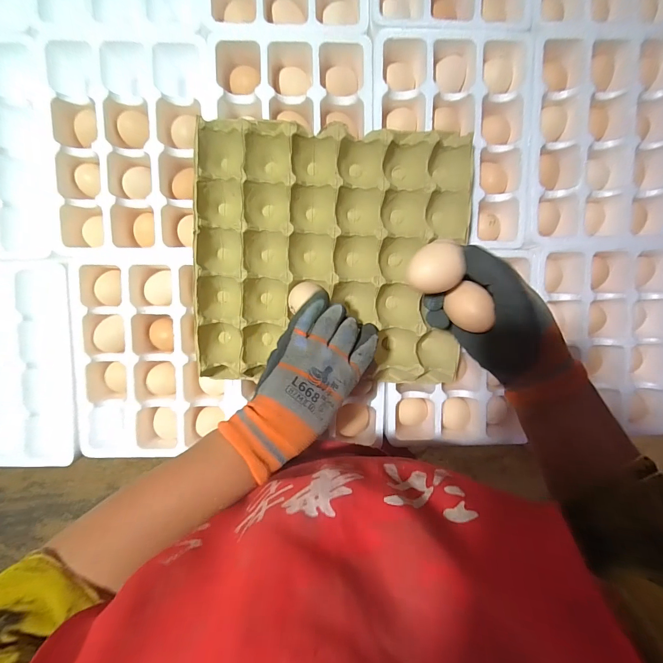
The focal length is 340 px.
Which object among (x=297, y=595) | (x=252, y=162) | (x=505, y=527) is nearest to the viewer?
(x=297, y=595)

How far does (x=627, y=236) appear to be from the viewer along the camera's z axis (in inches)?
17.03

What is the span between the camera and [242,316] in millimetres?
368

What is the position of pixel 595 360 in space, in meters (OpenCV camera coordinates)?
(0.355, 0.039, 0.460)

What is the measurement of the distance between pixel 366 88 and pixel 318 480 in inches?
16.27

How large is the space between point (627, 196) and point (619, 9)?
0.733 feet

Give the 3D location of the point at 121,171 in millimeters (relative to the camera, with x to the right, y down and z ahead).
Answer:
(-248, -190, 405)

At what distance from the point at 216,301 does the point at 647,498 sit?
42.0cm

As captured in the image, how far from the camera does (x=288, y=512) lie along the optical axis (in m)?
0.215

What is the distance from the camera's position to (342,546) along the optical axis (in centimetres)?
19.1

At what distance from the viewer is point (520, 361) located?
11.19 inches

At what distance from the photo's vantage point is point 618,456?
10.26 inches

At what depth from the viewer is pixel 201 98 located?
0.463 metres

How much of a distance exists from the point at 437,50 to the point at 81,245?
488 millimetres

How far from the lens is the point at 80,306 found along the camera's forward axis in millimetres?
406

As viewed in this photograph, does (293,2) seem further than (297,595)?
Yes

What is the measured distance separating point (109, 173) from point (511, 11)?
50.3 centimetres

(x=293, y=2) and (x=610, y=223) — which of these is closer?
(x=293, y=2)

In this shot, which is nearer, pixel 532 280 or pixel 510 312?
pixel 510 312

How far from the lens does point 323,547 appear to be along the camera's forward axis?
7.44 inches

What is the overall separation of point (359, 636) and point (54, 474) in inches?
63.08

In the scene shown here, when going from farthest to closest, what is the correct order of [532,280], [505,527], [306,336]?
[532,280] → [306,336] → [505,527]

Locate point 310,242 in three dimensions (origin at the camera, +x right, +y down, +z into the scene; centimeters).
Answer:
(-2.4, -10.2, 39.3)
